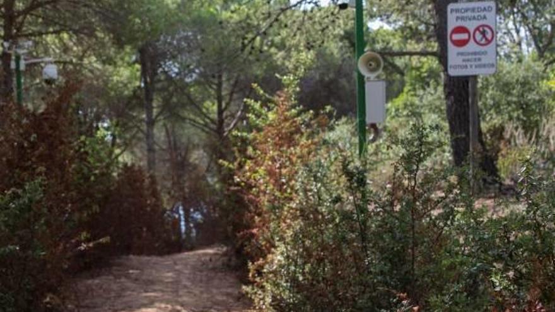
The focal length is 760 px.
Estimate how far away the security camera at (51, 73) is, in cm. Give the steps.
Endpoints: (50, 62), (50, 84)
Actual span: about 34.8 cm
Span in the image = 84 - 62 = 22 px
Depth = focal length * actual span / span in the image = 760 * 34.8 / 22 = 1202.2 cm
